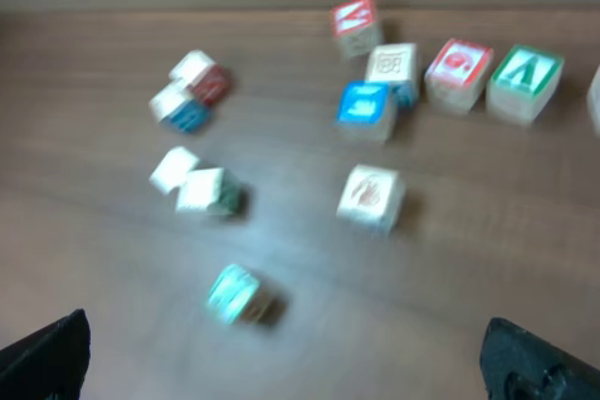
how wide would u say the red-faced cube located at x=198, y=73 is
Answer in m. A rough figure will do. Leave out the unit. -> 0.03
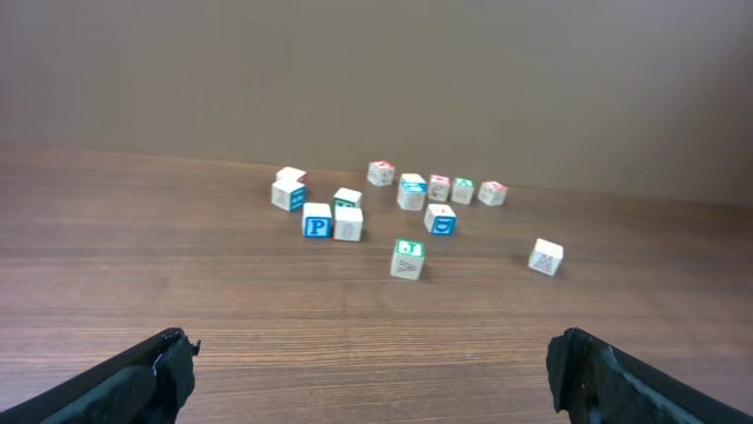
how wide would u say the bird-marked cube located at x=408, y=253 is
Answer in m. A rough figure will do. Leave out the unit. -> 0.03
